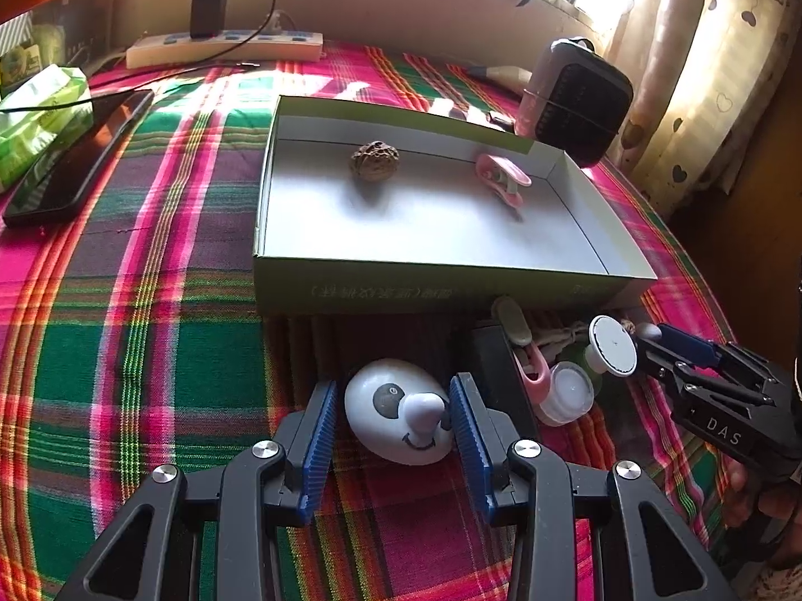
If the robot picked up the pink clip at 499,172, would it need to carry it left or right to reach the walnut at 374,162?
Left.
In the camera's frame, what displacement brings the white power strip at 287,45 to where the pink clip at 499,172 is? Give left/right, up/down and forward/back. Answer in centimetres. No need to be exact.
20 centimeters to the right / 20 centimeters down / 8 centimeters back.
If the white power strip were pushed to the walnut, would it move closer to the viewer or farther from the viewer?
Closer.
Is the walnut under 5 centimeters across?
Yep.
